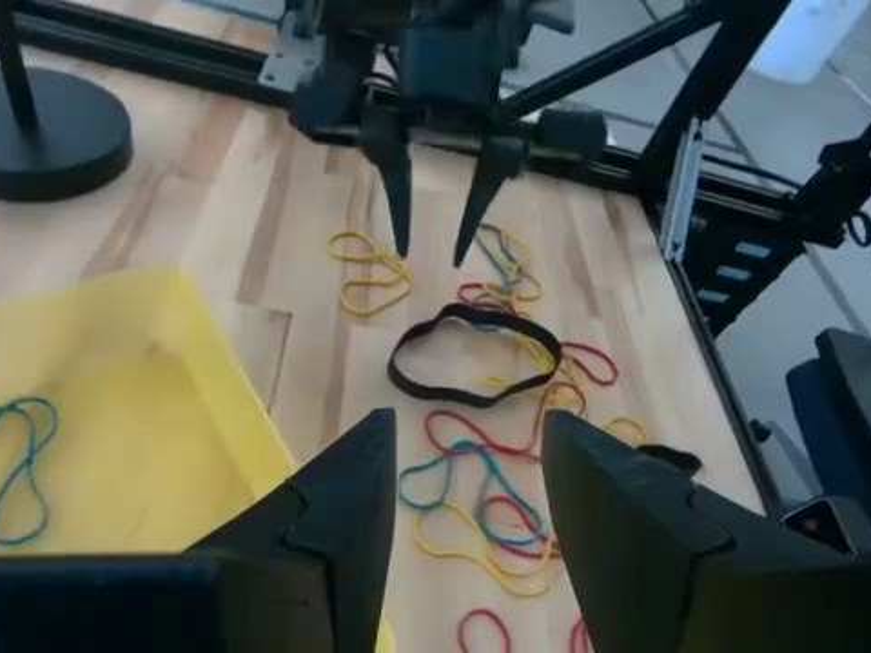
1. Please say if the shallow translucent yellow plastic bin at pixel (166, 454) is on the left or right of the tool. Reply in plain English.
Left for the shallow translucent yellow plastic bin at pixel (166, 454).
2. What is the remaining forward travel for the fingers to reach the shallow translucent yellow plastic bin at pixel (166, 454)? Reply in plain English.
Something like 7.7 in.
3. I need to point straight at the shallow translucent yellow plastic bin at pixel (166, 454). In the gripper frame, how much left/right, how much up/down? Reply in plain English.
The sideways and vertical offset from the gripper's axis to the shallow translucent yellow plastic bin at pixel (166, 454) is 6.1 in left and 4.9 in down.
